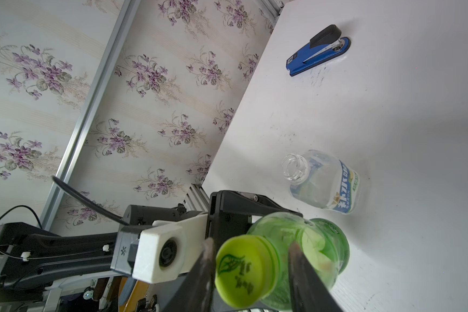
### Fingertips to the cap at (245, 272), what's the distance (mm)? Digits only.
8

